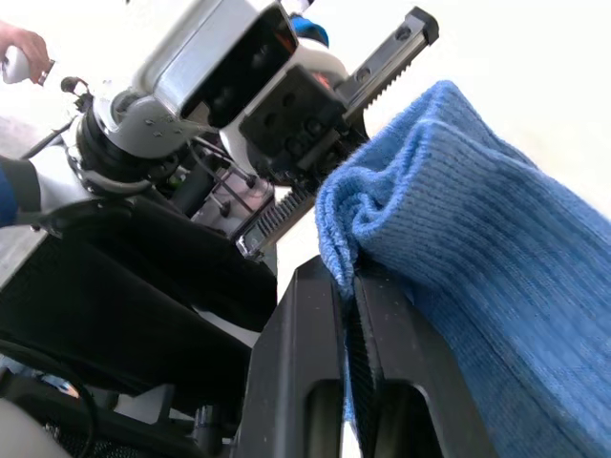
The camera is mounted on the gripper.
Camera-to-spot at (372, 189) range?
Approx. 8.3 cm.
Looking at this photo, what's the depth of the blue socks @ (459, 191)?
Approx. 7.7 cm.
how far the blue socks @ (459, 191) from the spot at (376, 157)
Approx. 2.5 cm.
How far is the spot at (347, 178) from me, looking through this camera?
Approx. 8.8 cm.
